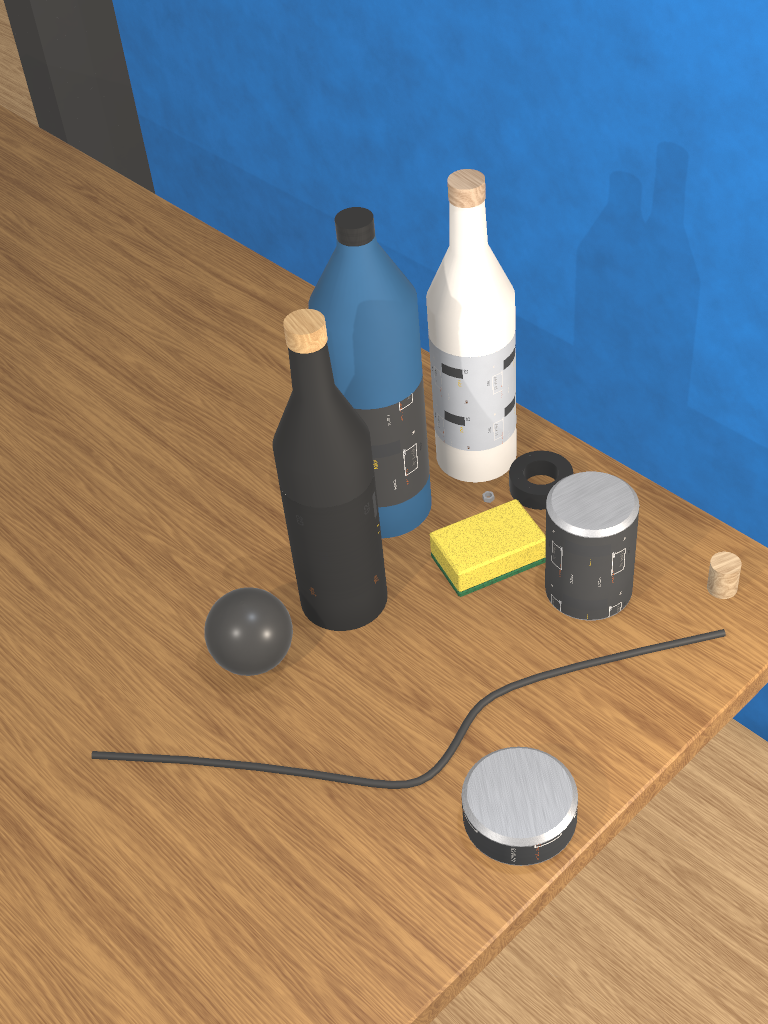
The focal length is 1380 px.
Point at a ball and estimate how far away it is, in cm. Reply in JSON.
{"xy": [248, 631], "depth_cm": 109.9}
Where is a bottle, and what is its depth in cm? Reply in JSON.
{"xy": [379, 364], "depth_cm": 110.5}
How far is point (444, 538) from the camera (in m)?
1.199
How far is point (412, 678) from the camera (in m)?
1.135
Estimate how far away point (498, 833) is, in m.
0.988
